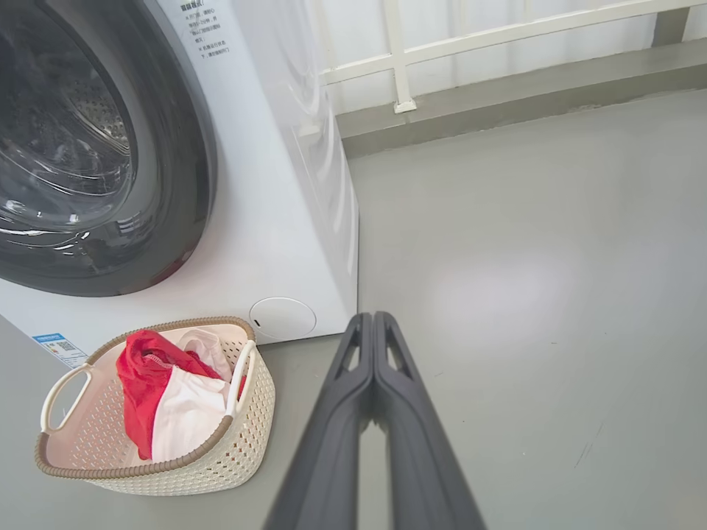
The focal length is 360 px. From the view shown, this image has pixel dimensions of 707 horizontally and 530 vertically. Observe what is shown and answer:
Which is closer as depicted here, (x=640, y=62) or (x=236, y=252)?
(x=236, y=252)

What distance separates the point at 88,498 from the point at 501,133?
1340 millimetres

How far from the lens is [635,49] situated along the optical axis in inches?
49.31

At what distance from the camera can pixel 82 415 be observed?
529mm

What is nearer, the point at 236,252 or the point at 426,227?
the point at 236,252

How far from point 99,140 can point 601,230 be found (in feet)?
2.821

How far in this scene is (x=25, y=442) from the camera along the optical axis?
0.663 m

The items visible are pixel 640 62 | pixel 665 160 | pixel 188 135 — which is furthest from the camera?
pixel 640 62

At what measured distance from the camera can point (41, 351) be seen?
876 millimetres

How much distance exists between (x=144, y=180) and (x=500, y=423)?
558 millimetres

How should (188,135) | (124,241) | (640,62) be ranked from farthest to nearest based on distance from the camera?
(640,62) → (124,241) → (188,135)

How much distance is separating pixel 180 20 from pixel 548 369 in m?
0.616

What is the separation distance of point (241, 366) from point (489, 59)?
1.374 meters

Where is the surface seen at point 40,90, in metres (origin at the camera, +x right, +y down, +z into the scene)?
(-0.373, -0.208, 0.440)

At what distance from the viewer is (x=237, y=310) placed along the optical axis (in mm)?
605

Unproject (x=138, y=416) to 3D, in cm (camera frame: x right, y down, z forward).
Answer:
(-31.2, 21.9, 51.0)

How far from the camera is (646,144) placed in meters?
0.919

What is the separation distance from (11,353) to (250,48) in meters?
1.045

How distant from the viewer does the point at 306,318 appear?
2.016 ft

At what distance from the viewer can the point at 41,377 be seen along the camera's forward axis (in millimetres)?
804

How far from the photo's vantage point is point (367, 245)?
87.4 centimetres

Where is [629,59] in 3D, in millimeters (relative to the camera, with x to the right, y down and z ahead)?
(903, -674, 1189)

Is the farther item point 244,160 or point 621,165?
point 621,165
